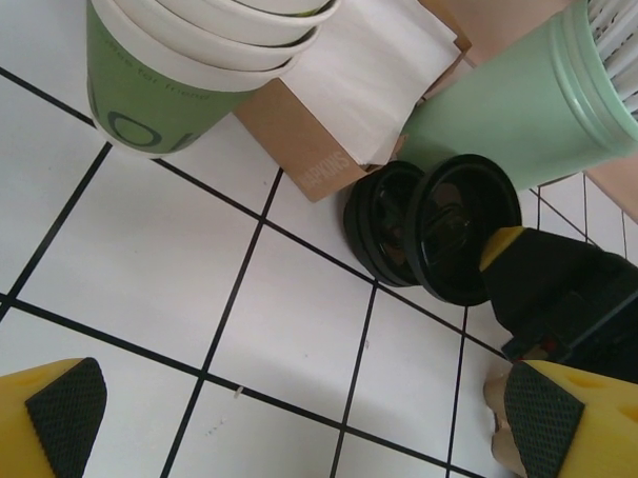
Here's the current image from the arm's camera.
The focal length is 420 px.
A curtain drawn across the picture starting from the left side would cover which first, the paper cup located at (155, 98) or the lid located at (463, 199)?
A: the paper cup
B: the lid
A

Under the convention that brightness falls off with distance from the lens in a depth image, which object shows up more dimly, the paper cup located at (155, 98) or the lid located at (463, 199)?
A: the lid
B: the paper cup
A

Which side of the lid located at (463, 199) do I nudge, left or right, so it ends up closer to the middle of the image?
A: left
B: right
B

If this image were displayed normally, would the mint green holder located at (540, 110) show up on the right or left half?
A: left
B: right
B

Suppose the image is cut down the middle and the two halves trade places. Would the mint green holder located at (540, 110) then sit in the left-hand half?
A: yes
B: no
A

